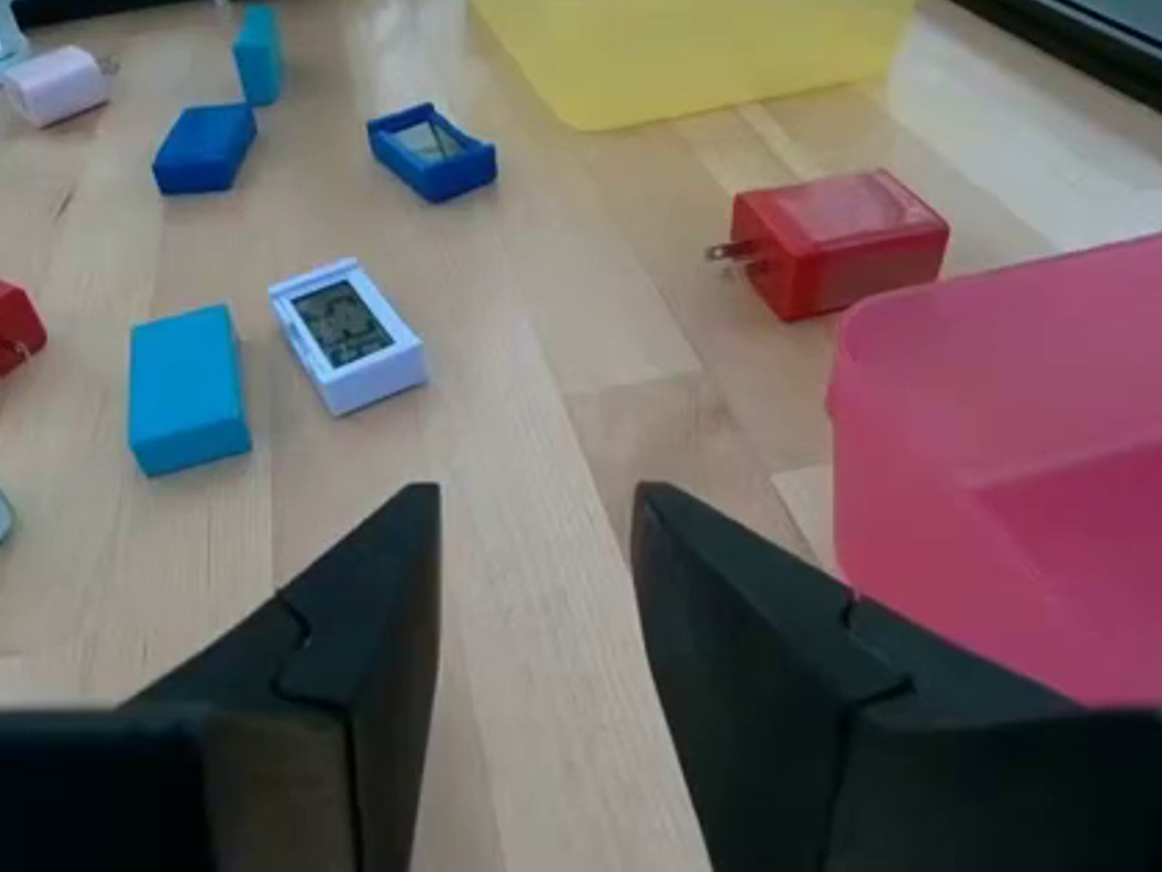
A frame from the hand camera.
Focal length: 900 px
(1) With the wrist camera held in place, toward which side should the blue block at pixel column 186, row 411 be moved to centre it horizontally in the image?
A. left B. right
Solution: B. right
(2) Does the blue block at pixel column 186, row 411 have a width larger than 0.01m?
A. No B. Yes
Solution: B. Yes
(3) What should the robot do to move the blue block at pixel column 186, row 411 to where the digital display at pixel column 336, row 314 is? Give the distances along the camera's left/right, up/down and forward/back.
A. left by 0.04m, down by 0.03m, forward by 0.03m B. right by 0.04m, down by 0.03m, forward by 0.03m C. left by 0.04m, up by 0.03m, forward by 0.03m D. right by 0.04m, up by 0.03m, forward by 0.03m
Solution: D. right by 0.04m, up by 0.03m, forward by 0.03m
